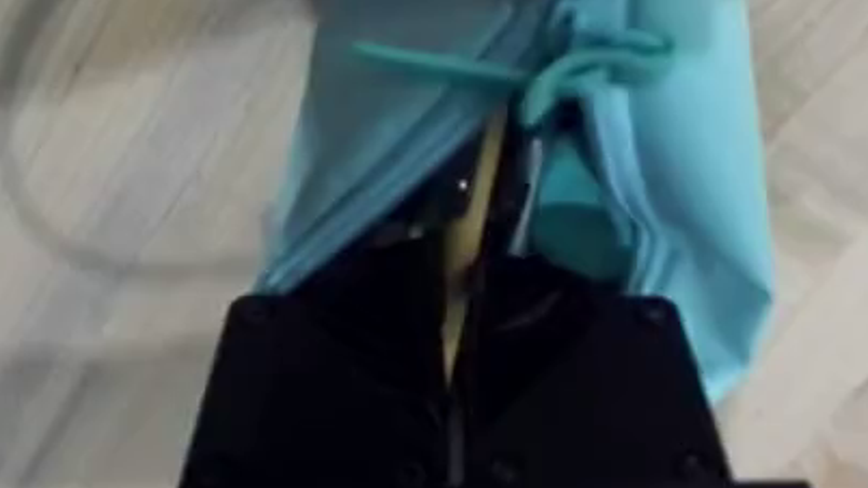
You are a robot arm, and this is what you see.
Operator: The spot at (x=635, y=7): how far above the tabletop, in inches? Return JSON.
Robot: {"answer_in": 3.3}
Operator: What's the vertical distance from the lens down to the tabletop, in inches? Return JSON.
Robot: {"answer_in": 9.1}
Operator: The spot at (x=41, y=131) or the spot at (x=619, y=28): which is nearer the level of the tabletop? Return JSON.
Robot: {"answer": "spot at (x=41, y=131)"}
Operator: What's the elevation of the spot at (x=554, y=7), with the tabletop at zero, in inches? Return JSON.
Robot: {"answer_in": 3.5}
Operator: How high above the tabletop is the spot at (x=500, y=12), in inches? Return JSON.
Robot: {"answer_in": 3.3}
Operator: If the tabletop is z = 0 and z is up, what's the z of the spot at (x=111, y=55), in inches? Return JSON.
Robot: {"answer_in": 0.0}
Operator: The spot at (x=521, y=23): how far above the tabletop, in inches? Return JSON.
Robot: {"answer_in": 3.5}
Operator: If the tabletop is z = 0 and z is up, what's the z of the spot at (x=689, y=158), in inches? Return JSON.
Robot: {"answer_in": 3.0}
